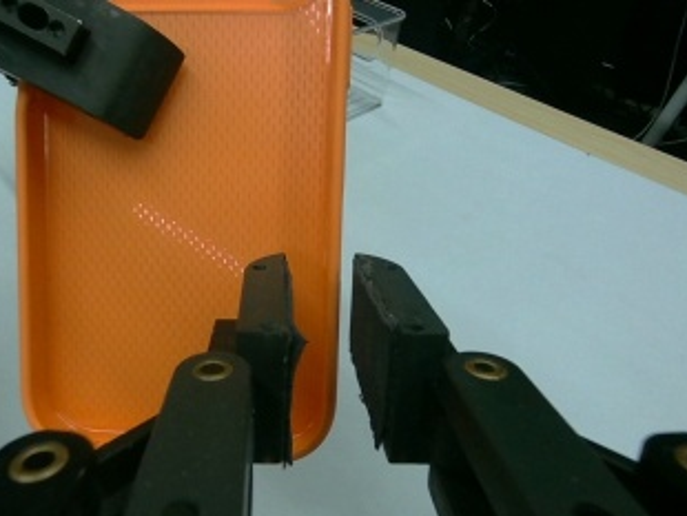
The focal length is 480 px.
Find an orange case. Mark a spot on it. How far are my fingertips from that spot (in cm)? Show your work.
Where the fingertips would meet: pixel (316, 293), depth ~ 11.2 cm
Orange case: pixel (156, 211), depth ~ 11.1 cm
Ahead = object depth - fingertip depth = 11.1 - 11.2 = -0.1 cm
Right of the fingertips ~ -3.7 cm
Down from the fingertips ~ -1.9 cm
Straight-line distance = sqrt(ahead**2 + right**2 + down**2) = sqrt((-0.1)**2 + (-3.7)**2 + (-1.9)**2) = 4.2 cm
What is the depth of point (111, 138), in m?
0.107
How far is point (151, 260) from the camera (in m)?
0.113
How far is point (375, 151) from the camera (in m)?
0.359
